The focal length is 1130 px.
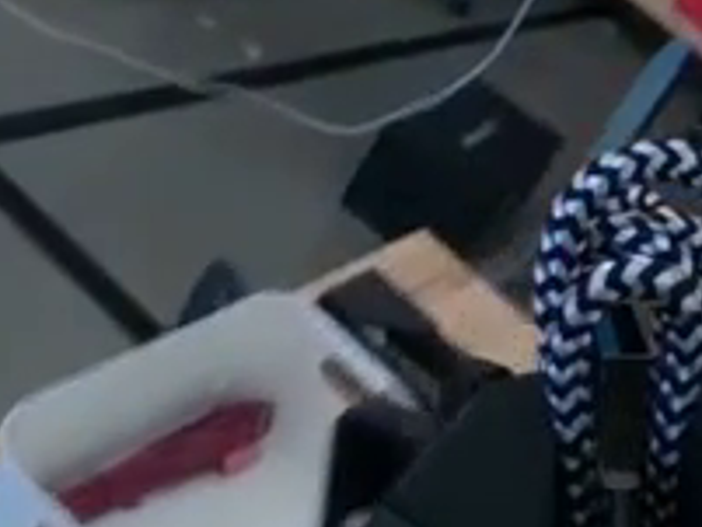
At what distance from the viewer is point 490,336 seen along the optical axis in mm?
782

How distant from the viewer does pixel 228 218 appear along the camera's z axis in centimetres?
230.2

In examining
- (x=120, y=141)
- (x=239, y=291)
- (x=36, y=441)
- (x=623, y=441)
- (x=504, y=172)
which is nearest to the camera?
(x=623, y=441)

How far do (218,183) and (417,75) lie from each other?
1029 millimetres

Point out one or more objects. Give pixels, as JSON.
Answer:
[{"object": "maroon cable", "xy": [172, 448]}]

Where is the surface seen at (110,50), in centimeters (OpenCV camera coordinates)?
(-51.7, -47.0, 257.9)

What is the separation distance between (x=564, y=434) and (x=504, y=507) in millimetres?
19

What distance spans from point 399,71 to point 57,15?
3.182 feet

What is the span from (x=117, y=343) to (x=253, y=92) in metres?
0.986

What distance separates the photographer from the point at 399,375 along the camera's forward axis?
0.693 metres

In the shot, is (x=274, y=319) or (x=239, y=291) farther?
(x=239, y=291)

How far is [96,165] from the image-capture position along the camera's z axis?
2.241 metres

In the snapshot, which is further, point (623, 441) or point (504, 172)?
point (504, 172)

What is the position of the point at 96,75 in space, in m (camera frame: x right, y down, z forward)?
(-0.526, -0.400, 2.485)

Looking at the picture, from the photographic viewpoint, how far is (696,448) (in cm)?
8.7

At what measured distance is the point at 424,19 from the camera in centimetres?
354.2

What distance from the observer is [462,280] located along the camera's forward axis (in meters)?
0.823

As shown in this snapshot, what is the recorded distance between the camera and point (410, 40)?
3367 millimetres
